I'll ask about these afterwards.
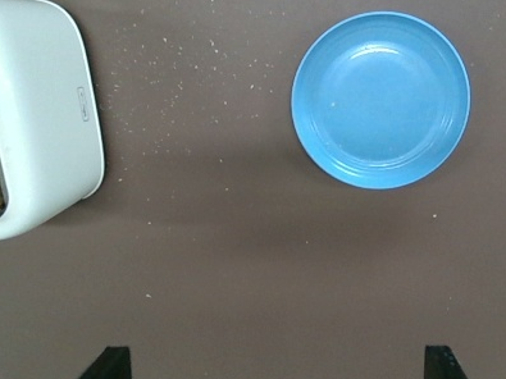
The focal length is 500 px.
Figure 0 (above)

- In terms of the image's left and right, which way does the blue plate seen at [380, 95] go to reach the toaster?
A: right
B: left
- B
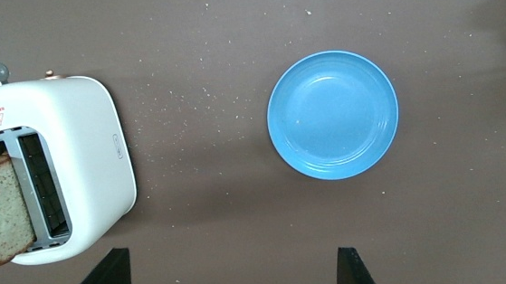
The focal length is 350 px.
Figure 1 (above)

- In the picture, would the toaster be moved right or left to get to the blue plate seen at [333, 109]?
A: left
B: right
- B
